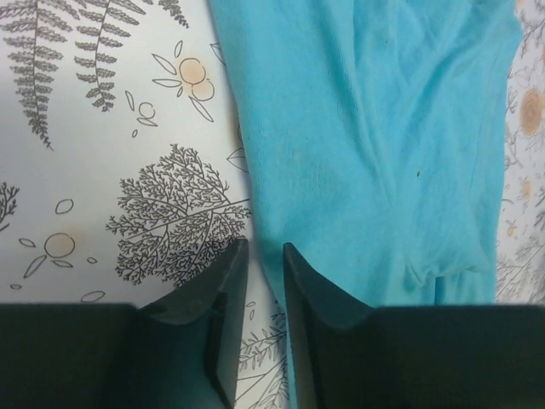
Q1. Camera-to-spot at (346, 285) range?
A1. Roughly 0.177 meters.

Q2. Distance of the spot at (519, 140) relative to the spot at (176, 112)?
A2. I get 0.290 meters.

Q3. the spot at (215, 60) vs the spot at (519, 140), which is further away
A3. The spot at (519, 140), I'd say.

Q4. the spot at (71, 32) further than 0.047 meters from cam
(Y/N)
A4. Y

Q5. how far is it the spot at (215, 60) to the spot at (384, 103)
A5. Around 0.099 meters, point to point.

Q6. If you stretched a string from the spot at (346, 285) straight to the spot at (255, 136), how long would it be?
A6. approx 0.092 meters

